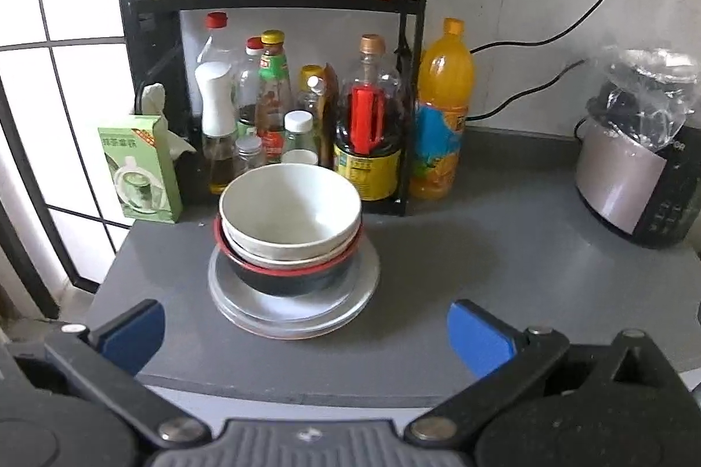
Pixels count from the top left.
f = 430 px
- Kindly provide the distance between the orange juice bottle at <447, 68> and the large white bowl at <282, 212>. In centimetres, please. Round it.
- Approximately 31 cm.
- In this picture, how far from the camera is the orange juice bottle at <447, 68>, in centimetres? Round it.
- Approximately 57 cm.
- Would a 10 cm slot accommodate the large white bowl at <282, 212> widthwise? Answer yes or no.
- No.
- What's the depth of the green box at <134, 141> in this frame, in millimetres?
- Approximately 579 mm.
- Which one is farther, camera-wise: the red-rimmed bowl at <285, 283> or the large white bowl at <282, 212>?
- The large white bowl.
